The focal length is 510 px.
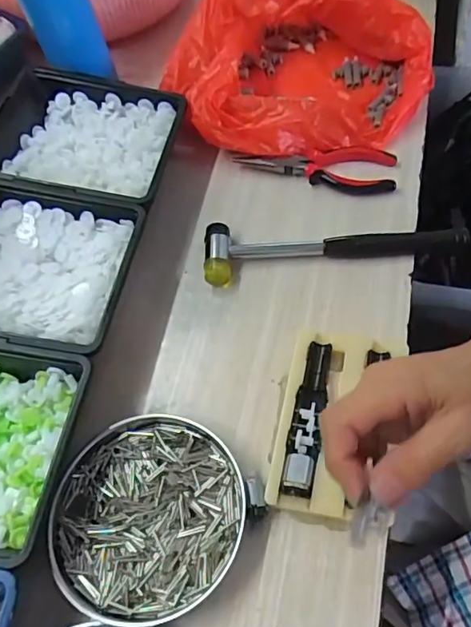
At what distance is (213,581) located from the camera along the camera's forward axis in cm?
33.2

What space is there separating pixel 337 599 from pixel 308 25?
599 millimetres

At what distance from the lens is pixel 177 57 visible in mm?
527

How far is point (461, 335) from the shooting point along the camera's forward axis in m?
0.57

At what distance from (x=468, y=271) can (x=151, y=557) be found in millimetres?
522

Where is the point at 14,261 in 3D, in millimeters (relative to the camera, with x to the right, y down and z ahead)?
(-182, -43, 445)

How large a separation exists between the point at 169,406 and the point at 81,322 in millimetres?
96

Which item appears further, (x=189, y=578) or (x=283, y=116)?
(x=283, y=116)

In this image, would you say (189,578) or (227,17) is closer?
(189,578)

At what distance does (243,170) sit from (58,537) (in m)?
0.37

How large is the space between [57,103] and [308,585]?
0.51 m

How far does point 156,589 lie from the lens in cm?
33.9

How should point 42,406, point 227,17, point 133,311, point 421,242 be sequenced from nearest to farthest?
point 42,406, point 421,242, point 133,311, point 227,17

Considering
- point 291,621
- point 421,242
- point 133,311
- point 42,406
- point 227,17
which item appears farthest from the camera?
point 227,17

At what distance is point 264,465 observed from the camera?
38.4cm

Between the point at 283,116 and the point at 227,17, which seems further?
the point at 227,17

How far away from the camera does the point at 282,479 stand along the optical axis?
349 millimetres

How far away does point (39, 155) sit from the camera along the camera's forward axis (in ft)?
1.67

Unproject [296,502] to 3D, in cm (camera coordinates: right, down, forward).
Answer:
(4.3, 13.2, 34.7)

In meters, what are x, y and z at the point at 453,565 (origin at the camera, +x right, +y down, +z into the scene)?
(0.183, 0.212, 0.405)

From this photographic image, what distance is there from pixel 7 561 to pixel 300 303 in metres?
0.28

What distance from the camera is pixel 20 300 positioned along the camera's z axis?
0.42 metres

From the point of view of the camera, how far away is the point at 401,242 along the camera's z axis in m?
0.45
